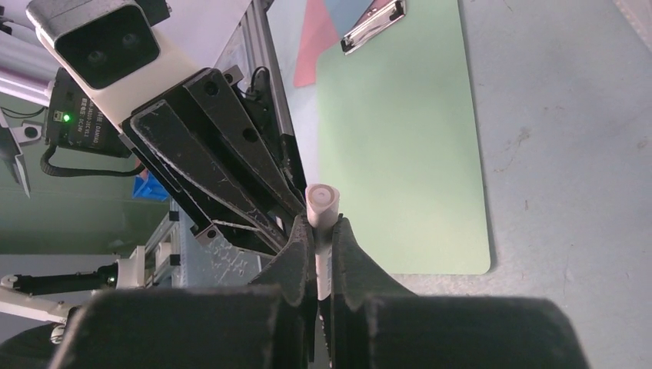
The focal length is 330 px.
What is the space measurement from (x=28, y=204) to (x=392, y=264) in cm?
201.6

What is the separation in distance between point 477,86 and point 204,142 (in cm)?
24.1

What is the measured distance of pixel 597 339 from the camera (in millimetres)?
213

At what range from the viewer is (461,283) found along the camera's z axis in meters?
0.287

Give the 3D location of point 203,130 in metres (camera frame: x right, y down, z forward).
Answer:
(-0.073, -0.032, 0.192)

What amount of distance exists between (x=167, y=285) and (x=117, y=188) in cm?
105.2

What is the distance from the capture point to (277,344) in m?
0.036

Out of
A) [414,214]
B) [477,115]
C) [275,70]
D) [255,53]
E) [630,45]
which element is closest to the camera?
[630,45]

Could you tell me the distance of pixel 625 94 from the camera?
0.218m

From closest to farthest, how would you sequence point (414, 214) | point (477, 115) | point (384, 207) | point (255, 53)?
point (477, 115) → point (414, 214) → point (384, 207) → point (255, 53)

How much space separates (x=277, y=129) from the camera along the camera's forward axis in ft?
1.806

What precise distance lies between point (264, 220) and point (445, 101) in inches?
9.03

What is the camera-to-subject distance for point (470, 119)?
29.9cm

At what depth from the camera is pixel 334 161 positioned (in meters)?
0.437

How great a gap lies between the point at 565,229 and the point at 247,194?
0.221 meters

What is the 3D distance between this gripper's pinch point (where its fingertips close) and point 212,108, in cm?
9.1

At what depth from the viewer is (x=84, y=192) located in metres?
1.644

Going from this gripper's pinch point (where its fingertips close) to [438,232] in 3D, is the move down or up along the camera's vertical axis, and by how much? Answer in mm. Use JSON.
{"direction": "down", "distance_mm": 28}

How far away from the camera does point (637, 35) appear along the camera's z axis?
0.218m

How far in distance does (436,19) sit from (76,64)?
31.6cm

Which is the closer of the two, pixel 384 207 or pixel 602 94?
pixel 602 94

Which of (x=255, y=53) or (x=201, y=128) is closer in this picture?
(x=201, y=128)

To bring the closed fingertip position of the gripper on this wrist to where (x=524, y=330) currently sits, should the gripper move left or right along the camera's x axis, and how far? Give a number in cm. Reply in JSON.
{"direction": "right", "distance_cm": 2.0}

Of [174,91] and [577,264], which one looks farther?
[577,264]

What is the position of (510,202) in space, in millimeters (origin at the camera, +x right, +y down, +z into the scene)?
(146, 14, 264)

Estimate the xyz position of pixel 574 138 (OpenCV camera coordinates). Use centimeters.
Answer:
(17.7, -3.3, 23.7)

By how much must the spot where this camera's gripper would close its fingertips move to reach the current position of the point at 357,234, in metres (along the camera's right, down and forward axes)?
(0.035, 0.041, 0.238)
